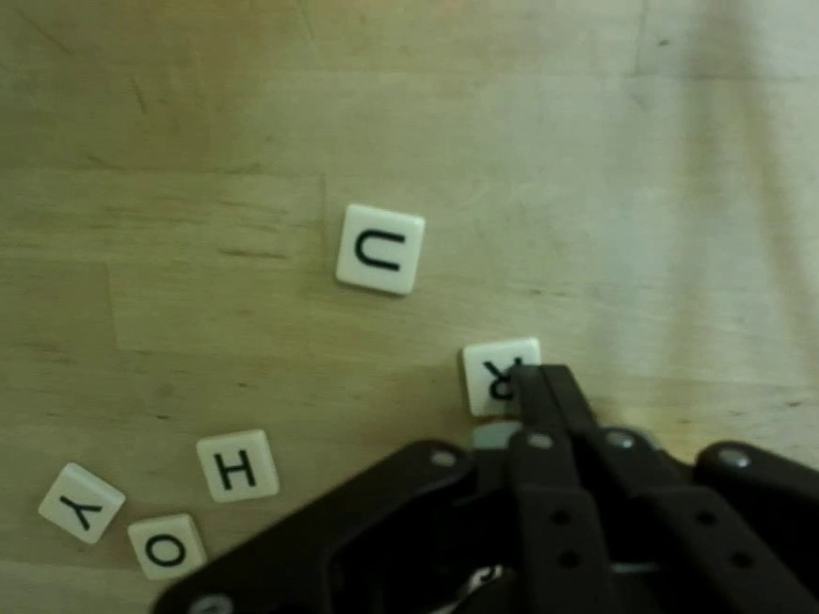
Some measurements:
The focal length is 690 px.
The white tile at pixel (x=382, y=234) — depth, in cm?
about 16.1 centimetres
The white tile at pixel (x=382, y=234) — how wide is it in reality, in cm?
about 1.9 centimetres
